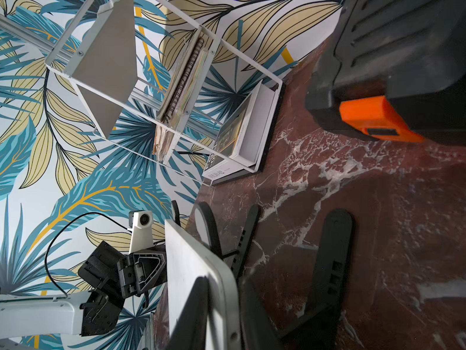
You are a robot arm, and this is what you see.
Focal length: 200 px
Where is the black tool case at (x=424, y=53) left-right relative to the gripper fingers, and how far? Tell me briefly.
10.1 centimetres to the right or so.
Along the approach vector, what's the offset from the TCP to the black tool case? Tell me briefly.
About 5.3 centimetres.
